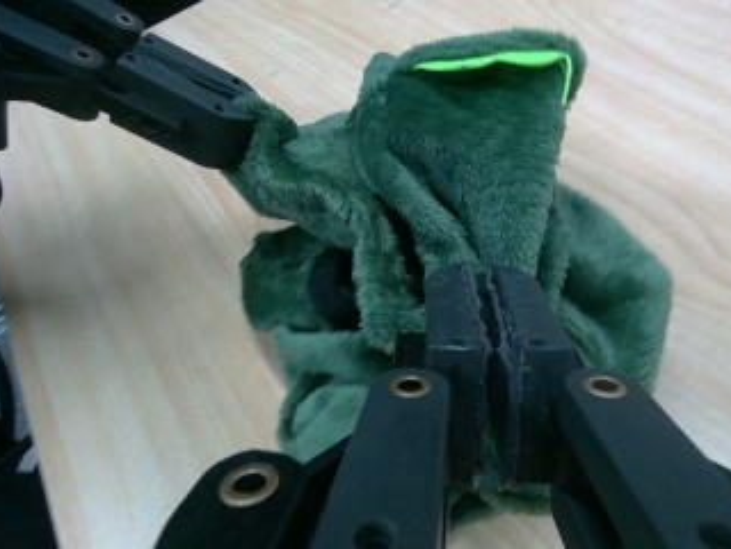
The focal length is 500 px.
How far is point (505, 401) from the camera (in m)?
0.077
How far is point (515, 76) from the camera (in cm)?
12.6
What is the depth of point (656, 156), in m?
0.225
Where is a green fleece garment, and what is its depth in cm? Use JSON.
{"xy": [419, 172], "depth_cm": 14.1}
